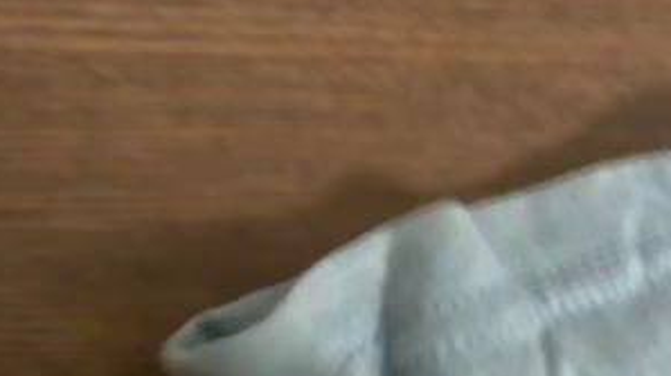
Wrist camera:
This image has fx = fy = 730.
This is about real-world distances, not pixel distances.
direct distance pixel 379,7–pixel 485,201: 0.04 m
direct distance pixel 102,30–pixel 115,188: 0.03 m
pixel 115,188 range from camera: 0.11 m
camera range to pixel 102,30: 0.12 m
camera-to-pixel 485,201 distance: 0.13 m
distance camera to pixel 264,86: 0.12 m
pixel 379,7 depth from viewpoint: 0.14 m
